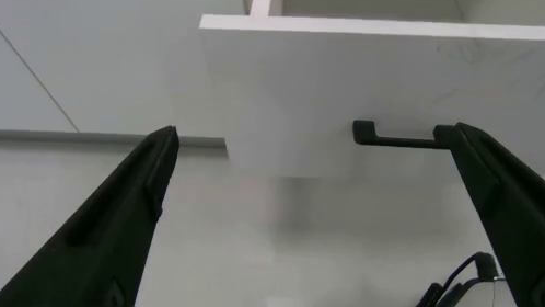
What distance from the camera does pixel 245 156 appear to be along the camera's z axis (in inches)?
15.29

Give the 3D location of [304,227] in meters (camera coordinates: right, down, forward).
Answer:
(0.062, 0.143, 0.679)

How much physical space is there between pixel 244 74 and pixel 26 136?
2.338ft

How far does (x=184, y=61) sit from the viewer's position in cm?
55.9

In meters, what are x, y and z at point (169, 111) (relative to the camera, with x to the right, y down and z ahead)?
(-0.185, -0.076, 0.647)

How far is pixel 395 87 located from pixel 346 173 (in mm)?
134

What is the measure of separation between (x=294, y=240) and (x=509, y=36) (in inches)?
19.62

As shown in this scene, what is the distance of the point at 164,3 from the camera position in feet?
1.59

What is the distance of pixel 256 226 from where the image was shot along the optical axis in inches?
26.87

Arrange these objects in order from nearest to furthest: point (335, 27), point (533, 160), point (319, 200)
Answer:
1. point (335, 27)
2. point (533, 160)
3. point (319, 200)

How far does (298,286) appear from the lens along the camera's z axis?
61.3cm

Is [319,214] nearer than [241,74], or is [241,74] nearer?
[241,74]

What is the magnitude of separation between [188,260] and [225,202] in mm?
131

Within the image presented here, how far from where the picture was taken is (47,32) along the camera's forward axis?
0.54 m

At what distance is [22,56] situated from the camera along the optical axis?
1.889 ft

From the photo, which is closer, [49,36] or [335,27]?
[335,27]

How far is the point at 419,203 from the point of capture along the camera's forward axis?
2.317 feet

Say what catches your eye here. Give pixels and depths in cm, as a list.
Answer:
- open drawer [412,50]: 26.8 cm
